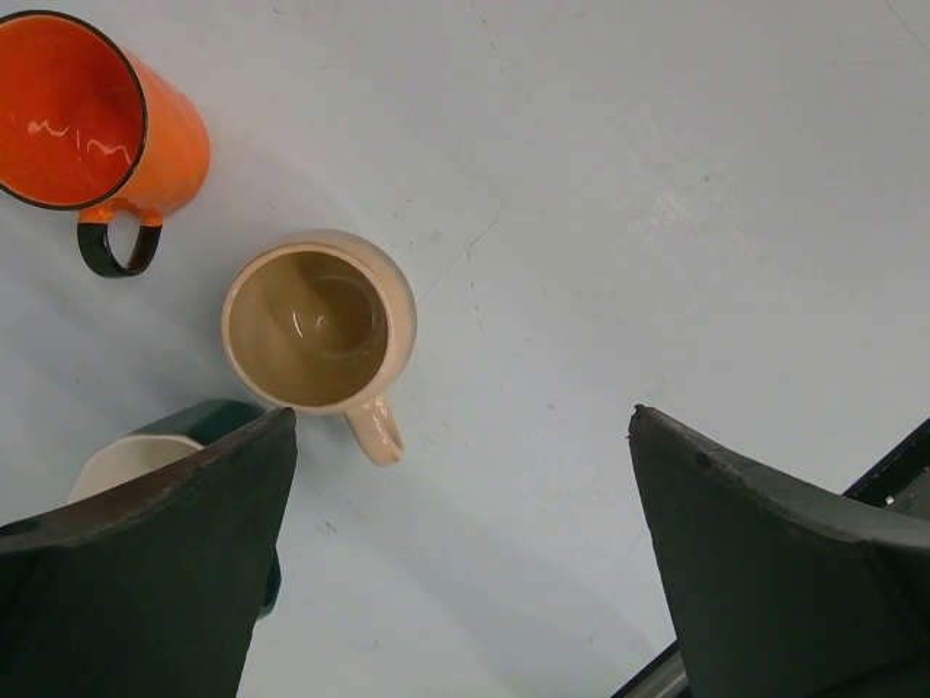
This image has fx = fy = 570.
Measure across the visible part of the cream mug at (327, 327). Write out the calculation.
True span ≈ 9.1 cm
Opposite edges: (239, 275), (401, 370)
Span in the image = √((401 − 239)² + (370 − 275)²) = 188 px
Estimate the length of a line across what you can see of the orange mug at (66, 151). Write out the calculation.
True span ≈ 8.6 cm
Opposite edges: (28, 201), (138, 60)
Span in the image = √((138 − 28)² + (201 − 60)²) = 179 px
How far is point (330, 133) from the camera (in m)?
0.349
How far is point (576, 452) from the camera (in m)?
0.386
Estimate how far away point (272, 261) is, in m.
0.279
